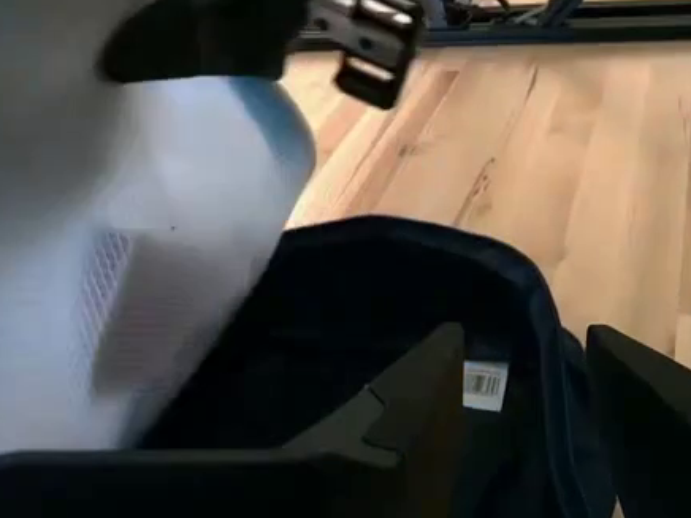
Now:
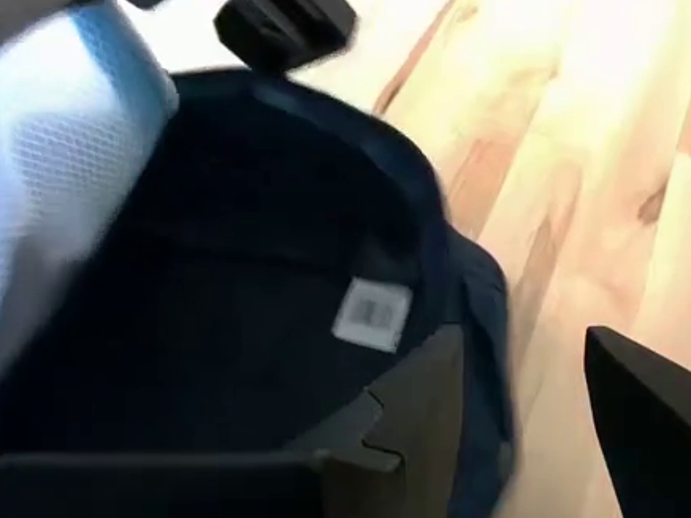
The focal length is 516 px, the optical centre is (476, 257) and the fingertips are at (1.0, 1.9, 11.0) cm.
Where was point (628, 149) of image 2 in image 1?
[634, 316]
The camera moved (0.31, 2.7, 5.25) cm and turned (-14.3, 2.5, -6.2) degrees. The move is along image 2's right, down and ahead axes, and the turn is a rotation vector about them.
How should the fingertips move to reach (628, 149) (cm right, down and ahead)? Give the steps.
Match in image 1: (634, 316)
Lens distortion: small
Without the rotation = (634, 316) rotated by (14.3, -2.5, 6.2) degrees = (609, 202)
Shift in y = 202 − 149 = 53 px
Pixels from centre = 202 − 257 = -55 px
Depth = (focal length × move down − pixels from centre × move ahead) / shift = (516 × 2.7 − (-55) × 5.25) / 53 = (1393.2 − (-288.75)) / 53 = 1681.95 / 53 = 31.7 cm
Right of the camera = (x − centre x) × depth / focal length = (628 − 476) × 31.7 / 516 = 9.3 cm
Down from the camera = (y − centre y) × depth / focal length = (149 − 257) × 31.7 / 516 = -6.6 cm
Offset = (right, down, depth) − fingertips = (9.3, -6.6, 31.7) − (1.0, 1.9, 11.0) = (8.3, -8.5, 20.7) cm
Is that point where the fingertips would close? no
